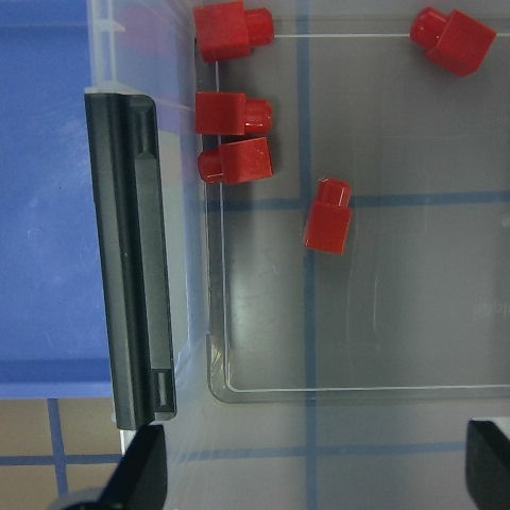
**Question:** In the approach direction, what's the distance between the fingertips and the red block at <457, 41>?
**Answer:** 8.9 in forward.

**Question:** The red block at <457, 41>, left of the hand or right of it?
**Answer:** It's right for the red block at <457, 41>.

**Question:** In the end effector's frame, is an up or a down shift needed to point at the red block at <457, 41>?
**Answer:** It's up in the gripper's frame.

